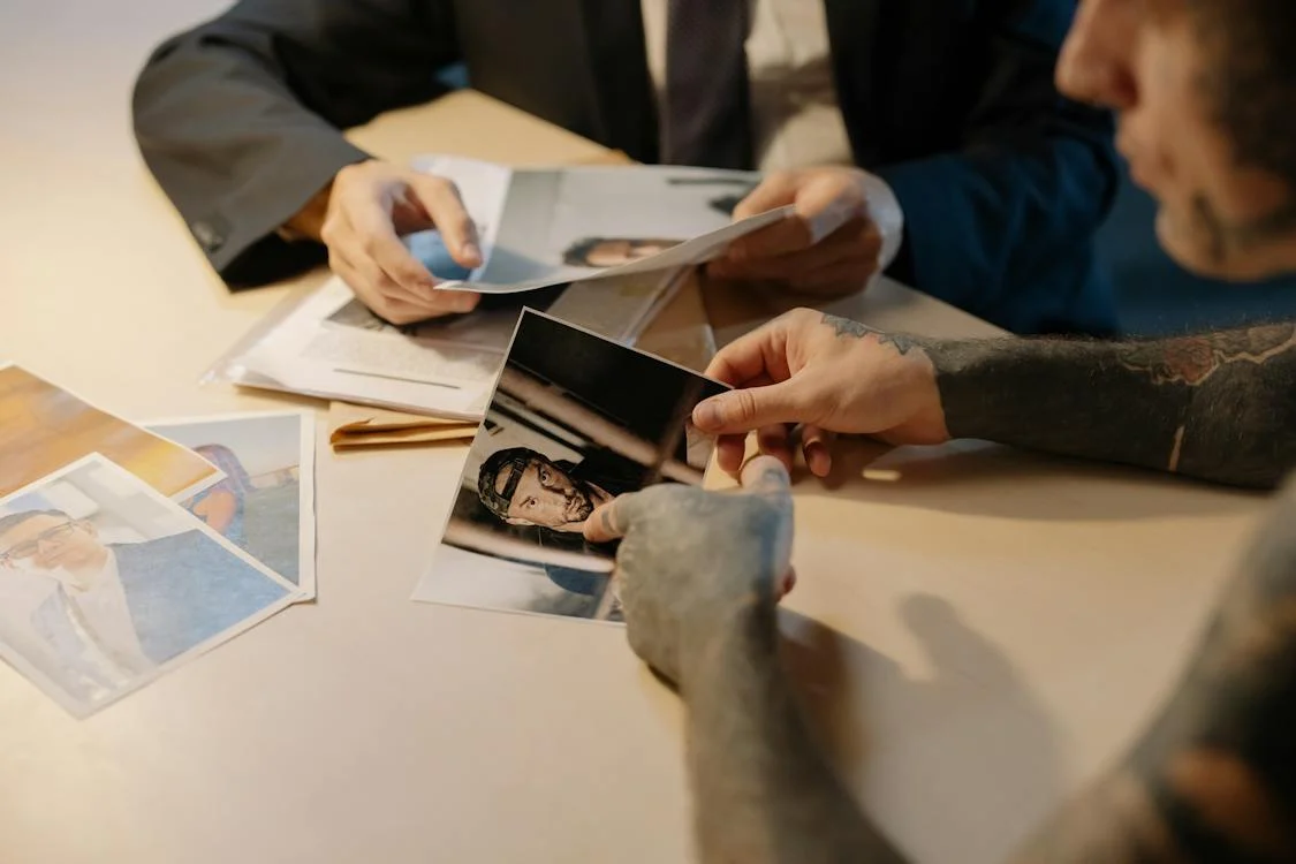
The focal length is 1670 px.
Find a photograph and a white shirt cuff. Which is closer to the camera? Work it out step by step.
Photograph: at (561, 470), depth ≈ 87.3 cm
White shirt cuff: at (884, 218), depth ≈ 105.9 cm
Depths: 87.3 < 105.9
Closer: photograph
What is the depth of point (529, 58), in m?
1.288
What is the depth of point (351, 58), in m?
1.292
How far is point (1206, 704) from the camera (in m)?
0.582
